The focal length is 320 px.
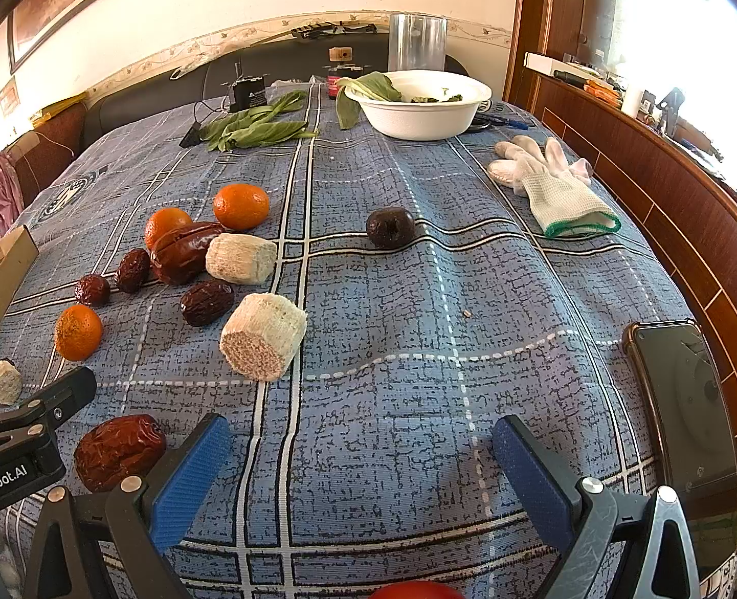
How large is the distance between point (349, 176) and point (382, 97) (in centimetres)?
14.7

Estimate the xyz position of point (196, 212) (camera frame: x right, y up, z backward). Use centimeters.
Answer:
(-12.7, 6.8, -20.4)

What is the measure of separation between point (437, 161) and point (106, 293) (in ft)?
0.884

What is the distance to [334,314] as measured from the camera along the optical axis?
0.142 meters

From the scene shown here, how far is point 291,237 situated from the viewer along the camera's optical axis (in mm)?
179

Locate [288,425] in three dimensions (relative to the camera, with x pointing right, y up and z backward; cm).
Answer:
(-3.0, -4.6, -10.8)

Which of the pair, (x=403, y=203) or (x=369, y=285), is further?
(x=403, y=203)

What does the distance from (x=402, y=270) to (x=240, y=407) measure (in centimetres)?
10.1

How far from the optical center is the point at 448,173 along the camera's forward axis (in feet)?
0.764

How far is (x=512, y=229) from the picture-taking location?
0.584ft

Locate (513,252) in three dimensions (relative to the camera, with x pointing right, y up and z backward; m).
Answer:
(0.082, 0.028, -0.163)

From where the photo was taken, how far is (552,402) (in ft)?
0.355

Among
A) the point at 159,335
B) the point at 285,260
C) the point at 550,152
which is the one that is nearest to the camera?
the point at 159,335

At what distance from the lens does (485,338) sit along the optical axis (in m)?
0.136

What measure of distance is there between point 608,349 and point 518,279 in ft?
0.217

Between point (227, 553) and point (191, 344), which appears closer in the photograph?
point (227, 553)

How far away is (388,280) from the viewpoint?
0.156 m

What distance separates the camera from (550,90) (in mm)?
678

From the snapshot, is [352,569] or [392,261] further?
[392,261]

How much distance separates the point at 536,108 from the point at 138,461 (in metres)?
1.204

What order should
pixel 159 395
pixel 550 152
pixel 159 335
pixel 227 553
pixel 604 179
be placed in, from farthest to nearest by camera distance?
pixel 604 179 → pixel 550 152 → pixel 159 335 → pixel 159 395 → pixel 227 553

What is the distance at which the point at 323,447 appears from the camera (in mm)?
102

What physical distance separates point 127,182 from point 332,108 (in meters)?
0.283
